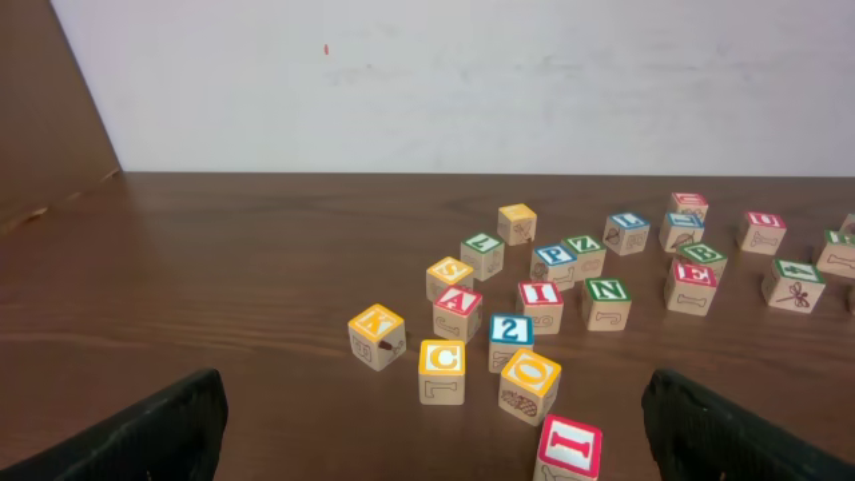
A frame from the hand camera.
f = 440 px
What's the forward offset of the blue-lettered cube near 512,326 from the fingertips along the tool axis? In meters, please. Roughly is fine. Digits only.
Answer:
0.18
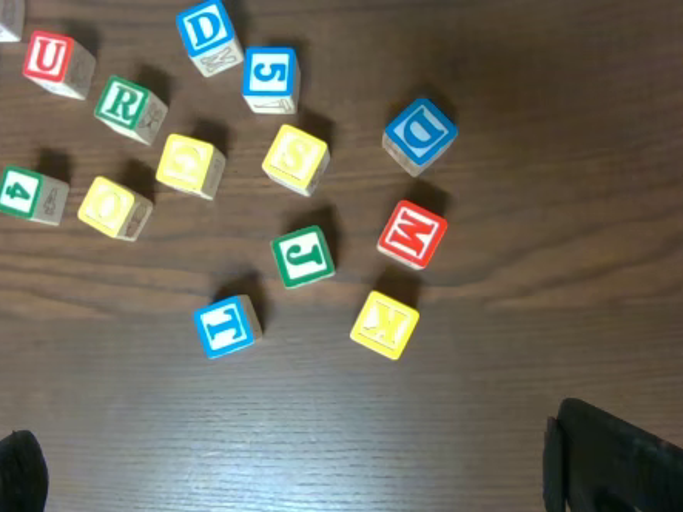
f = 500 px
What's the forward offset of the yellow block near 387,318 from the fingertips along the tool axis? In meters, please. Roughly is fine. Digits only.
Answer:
0.18
